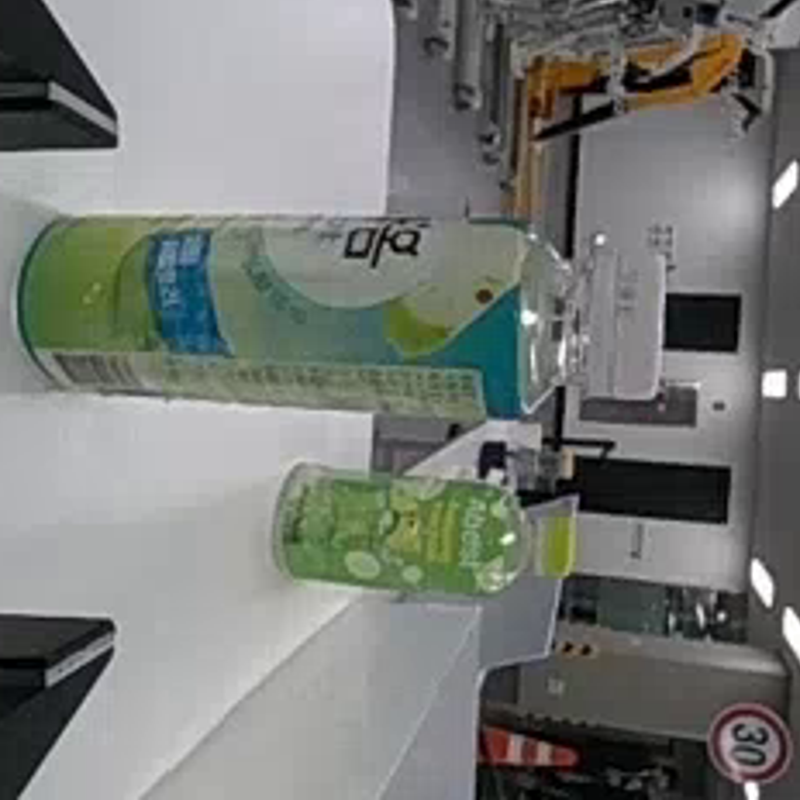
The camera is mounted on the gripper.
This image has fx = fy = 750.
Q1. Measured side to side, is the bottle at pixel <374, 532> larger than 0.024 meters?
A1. Yep.

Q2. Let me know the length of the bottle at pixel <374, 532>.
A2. 15.5 centimeters.

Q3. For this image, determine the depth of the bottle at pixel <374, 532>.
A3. 38.0 centimeters.

